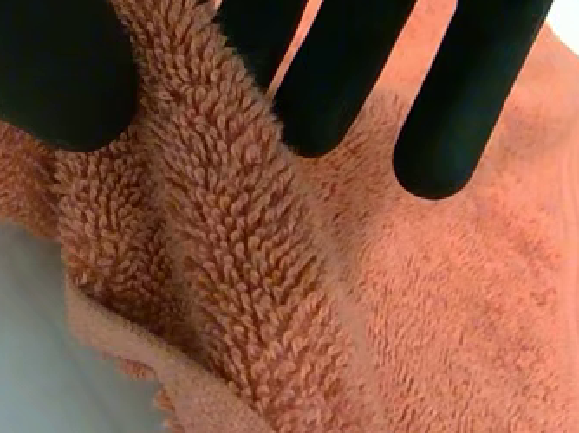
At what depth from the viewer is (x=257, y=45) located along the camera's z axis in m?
0.132

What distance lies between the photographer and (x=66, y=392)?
0.409 ft

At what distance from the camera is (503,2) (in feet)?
0.376

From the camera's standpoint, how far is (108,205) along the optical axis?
0.339 ft

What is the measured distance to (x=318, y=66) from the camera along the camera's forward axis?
0.125 metres

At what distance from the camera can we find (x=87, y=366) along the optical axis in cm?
12.9

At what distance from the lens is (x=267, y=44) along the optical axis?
13.3 centimetres

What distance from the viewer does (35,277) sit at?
0.131 meters

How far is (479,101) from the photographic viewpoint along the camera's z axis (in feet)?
0.387
